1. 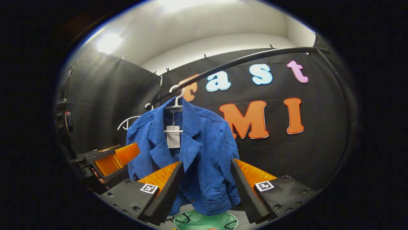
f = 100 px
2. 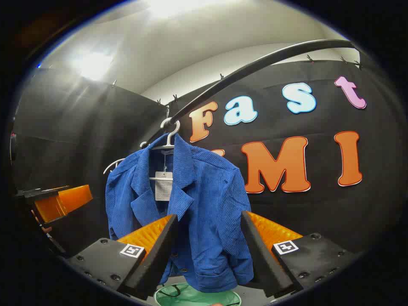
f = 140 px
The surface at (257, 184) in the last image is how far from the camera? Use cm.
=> 65.7
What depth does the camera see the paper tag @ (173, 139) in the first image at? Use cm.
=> 36.9
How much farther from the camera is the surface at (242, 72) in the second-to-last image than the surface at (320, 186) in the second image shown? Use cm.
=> 31.0
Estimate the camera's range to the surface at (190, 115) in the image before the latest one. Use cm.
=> 33.7
